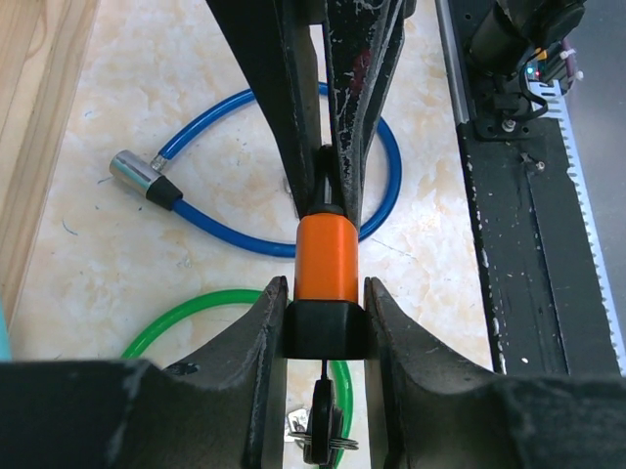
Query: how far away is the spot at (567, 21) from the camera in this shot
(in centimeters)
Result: 34.1cm
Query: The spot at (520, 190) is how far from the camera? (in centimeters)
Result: 42.0cm
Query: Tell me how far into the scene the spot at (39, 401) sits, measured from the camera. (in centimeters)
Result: 3.2cm
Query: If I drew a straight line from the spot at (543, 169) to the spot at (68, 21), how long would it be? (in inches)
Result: 18.3in
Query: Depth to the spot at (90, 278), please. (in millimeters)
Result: 348mm
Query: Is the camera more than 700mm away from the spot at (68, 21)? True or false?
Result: false
